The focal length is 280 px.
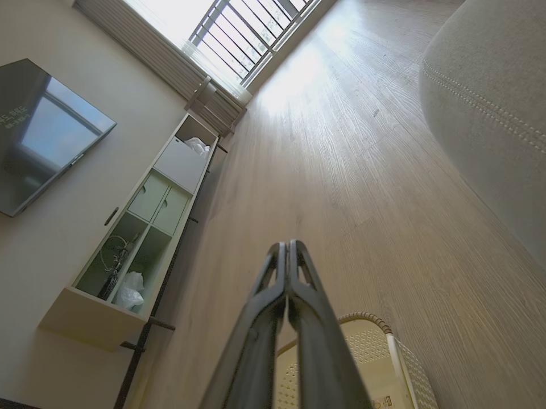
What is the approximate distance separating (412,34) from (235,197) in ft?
4.01

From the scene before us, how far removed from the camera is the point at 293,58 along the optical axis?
2.77m

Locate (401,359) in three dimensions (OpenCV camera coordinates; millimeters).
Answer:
(169, 205, 362)

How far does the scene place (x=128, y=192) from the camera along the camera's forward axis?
6.398 ft

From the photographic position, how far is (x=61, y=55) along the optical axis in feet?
7.55

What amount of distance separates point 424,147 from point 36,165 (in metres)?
1.90

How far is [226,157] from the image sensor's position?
253.5cm

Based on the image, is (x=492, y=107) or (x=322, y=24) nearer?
(x=492, y=107)

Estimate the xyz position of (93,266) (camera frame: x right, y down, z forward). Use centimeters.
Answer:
(-88.1, 30.6, 141.1)

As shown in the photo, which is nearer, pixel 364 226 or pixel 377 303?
pixel 377 303

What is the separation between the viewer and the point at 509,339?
391 mm

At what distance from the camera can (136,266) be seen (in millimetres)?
1579

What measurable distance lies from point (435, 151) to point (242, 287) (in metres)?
0.80

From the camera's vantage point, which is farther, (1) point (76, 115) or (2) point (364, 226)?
(1) point (76, 115)

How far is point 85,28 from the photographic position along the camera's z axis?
2735 millimetres

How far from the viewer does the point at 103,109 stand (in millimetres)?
2273

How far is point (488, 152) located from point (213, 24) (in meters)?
3.47

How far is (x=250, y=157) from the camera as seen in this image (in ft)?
6.46

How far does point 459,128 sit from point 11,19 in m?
3.22

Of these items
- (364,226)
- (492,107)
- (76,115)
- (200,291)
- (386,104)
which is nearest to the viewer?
(492,107)

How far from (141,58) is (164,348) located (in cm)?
288.7

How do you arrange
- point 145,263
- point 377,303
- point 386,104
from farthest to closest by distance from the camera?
point 145,263
point 386,104
point 377,303

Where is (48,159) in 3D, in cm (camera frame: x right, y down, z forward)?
(-129.1, -26.0, 164.2)
